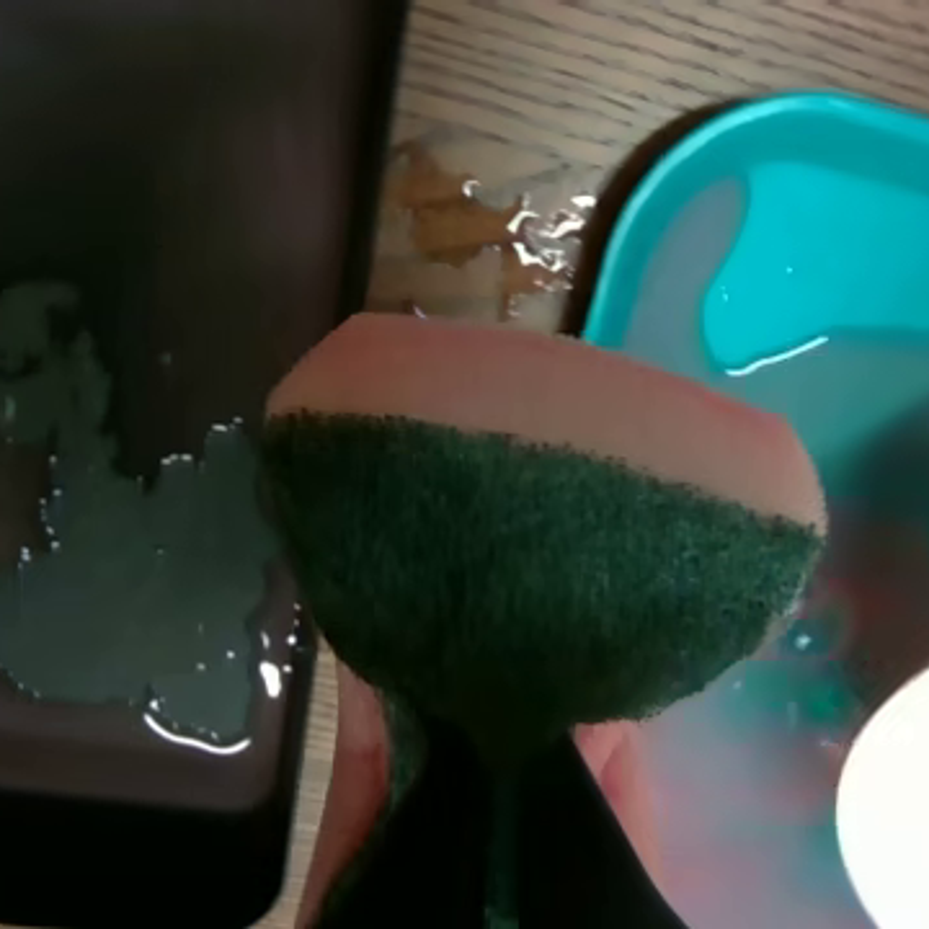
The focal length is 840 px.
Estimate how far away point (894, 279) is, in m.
0.224
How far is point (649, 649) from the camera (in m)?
0.084
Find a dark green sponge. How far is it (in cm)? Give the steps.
Pixel: (540, 589)
Endpoints: (285, 538), (739, 658)
Size in the image = √((739 - 285)² + (658 - 538)²) = 470 px
Physical size ≈ 4.9 cm
Distance = focal length × physical size / size in the image = 840 × 4.9 / 470 = 8.8 cm
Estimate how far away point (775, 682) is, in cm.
26.6
